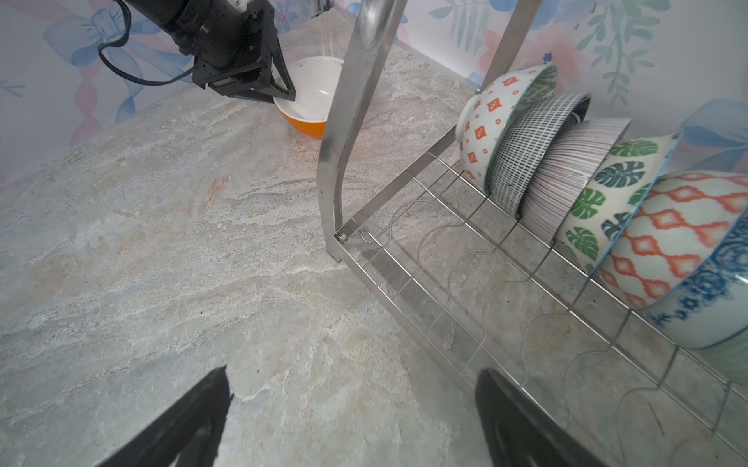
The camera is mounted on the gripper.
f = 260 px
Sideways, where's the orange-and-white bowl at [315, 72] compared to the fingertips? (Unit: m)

left 0.048

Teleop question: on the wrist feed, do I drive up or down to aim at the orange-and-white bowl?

up

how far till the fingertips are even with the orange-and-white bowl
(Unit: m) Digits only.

0.365

